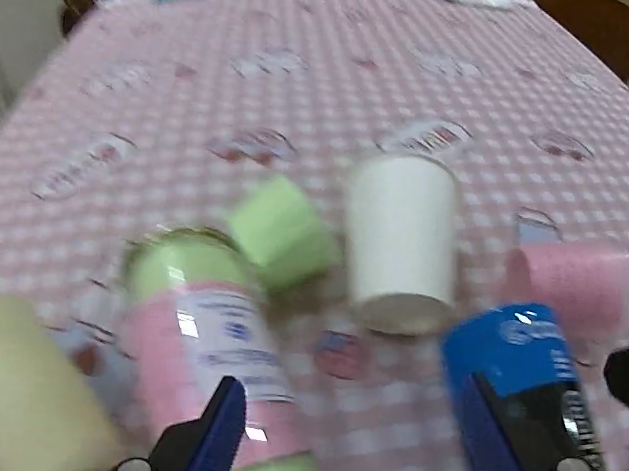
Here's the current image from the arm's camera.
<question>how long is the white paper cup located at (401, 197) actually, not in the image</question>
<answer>Approximately 102 mm</answer>
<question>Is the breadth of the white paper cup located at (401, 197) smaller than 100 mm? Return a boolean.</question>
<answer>True</answer>
